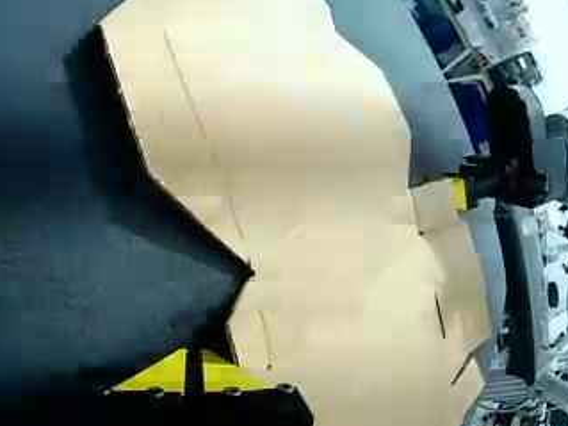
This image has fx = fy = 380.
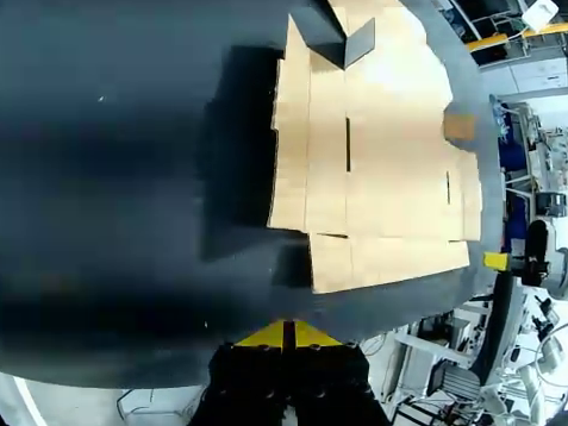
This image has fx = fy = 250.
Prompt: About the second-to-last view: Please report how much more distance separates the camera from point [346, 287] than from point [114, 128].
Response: approximately 7.4 centimeters

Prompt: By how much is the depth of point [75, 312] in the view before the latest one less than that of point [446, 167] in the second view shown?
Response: 18.6 centimeters

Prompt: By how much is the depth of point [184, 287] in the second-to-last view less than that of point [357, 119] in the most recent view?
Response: 6.8 centimeters

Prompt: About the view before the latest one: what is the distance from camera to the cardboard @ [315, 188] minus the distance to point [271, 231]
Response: approximately 3.4 centimeters

